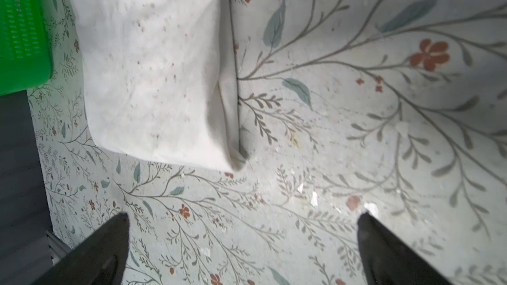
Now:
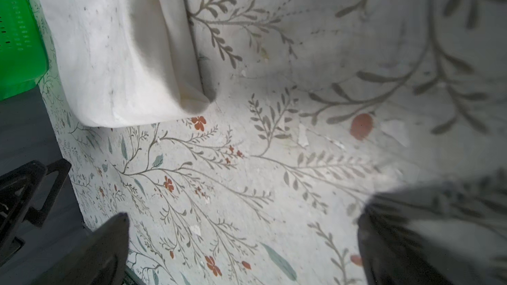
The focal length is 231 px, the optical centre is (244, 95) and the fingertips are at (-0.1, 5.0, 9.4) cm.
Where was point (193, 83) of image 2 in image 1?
[235, 147]
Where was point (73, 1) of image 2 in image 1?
[120, 47]
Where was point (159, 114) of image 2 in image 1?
[209, 167]
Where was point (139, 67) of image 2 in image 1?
[205, 137]
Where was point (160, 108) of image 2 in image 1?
[212, 164]
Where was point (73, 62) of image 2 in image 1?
[104, 93]
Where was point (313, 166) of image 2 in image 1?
[318, 219]
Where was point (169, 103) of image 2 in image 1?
[222, 164]
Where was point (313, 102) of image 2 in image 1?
[324, 181]
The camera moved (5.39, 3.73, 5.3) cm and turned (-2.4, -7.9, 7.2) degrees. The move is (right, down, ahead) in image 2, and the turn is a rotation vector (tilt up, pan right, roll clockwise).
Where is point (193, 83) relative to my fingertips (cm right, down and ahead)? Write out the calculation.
Same point in image 1: (235, 147)
Lens distortion: small
Corrected for the turn = (235, 147) rotated by (2.4, 7.9, -7.2) degrees = (273, 136)
Shift in x = 273 - 193 = 80 px
Pixels from centre = 273 - 244 = 29 px
Depth = (focal length * move right - pixels from centre * move ahead) / shift = (231 * 5.39 - 29 * 5.3) / 80 = (1245.09 - 153.7) / 80 = 1091.39 / 80 = 13.6 cm
Right of the camera = (x - centre x) * depth / focal length = (193 - 244) * 13.6 / 231 = -3.0 cm
Down from the camera = (y - centre y) * depth / focal length = (83 - 95) * 13.6 / 231 = -0.7 cm
Offset = (right, down, depth) - fingertips = (-3.0, -0.7, 13.6) - (-0.1, 5.0, 9.4) = (-2.9, -5.7, 4.2) cm
Between the fingers? no
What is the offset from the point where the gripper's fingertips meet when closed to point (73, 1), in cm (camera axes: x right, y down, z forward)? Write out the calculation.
Same point in image 1: (120, 47)
Lens distortion: small
Corrected for the turn = (120, 47) rotated by (2.4, 7.9, -7.2) degrees = (152, 53)
Shift in x = 152 - 73 = 79 px
Pixels from centre = 152 - 244 = -92 px
Depth = (focal length * move right - pixels from centre * move ahead) / shift = (231 * 5.39 - (-92) * 5.3) / 79 = (1245.09 - (-487.6)) / 79 = 1732.69 / 79 = 21.9 cm
Right of the camera ≈ -16.2 cm
Down from the camera ≈ -8.4 cm
Offset = (right, down, depth) - fingertips = (-16.2, -8.4, 21.9) - (-0.1, 5.0, 9.4) = (-16.1, -13.4, 12.5) cm
Between the fingers? no
